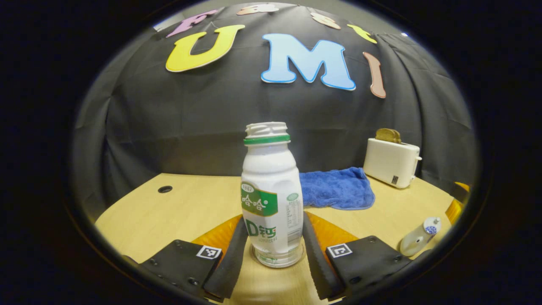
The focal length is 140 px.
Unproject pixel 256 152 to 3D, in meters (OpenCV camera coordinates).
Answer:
(-0.011, -0.002, 0.098)

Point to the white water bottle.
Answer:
(272,199)

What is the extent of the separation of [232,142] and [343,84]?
488 millimetres

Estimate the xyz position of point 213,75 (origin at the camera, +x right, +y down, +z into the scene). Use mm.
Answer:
(-198, -307, 354)

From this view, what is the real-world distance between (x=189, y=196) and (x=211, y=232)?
1.067 feet

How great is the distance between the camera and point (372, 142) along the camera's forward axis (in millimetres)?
454

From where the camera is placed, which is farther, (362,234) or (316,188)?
(316,188)

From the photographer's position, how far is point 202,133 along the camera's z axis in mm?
408

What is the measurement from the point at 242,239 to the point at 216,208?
244mm

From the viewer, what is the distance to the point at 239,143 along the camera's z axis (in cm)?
43.4

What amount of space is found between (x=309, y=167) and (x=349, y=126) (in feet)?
0.806

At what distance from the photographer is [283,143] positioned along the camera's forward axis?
10.0 cm

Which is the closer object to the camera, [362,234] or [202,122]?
[362,234]

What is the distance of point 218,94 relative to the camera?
37.7 cm

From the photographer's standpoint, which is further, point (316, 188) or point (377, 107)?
point (377, 107)

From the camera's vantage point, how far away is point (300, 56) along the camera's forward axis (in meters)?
0.364

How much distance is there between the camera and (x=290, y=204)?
0.320ft

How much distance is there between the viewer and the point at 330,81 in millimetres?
401
